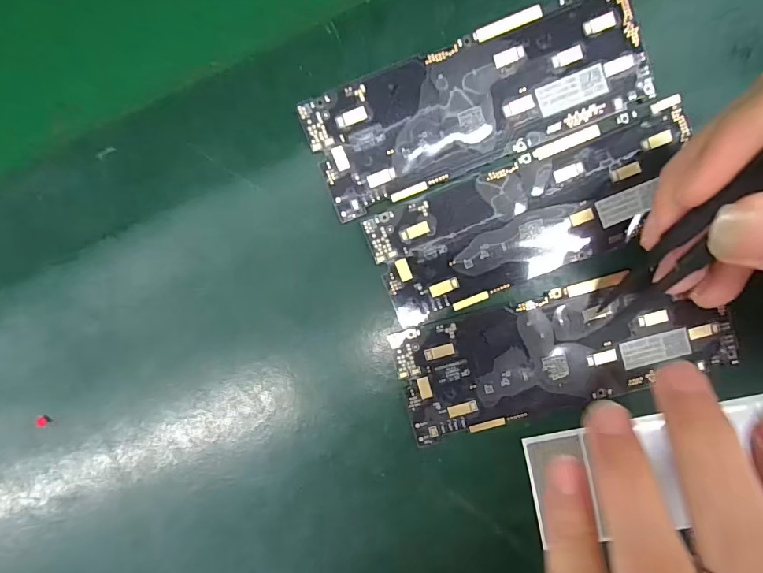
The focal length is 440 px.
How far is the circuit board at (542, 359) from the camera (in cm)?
16.9
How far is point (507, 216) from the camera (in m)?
0.164
